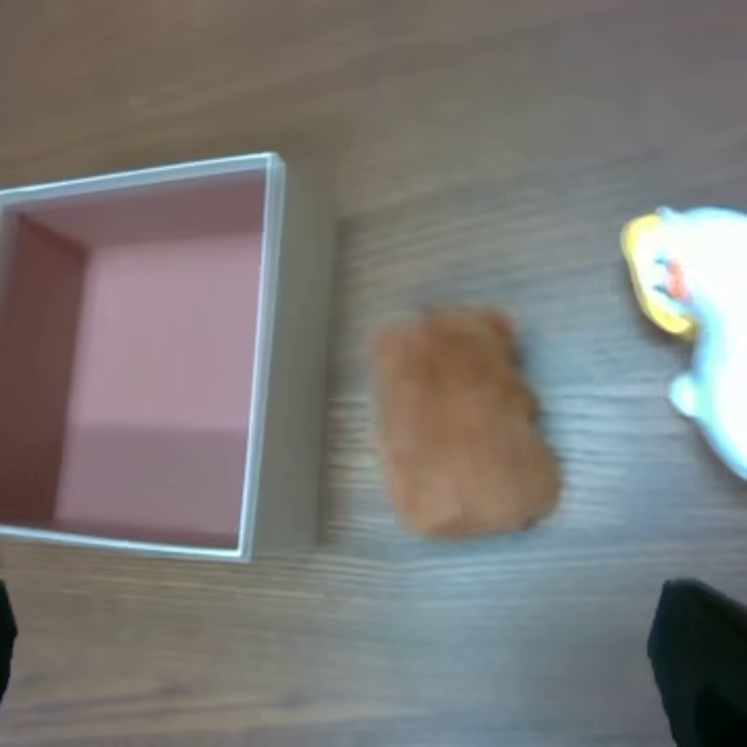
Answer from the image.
With the container at (131, 438) as reference, camera depth of the brown plush: closer.
In the frame, the container at (131, 438) relative to the brown plush is on the left.
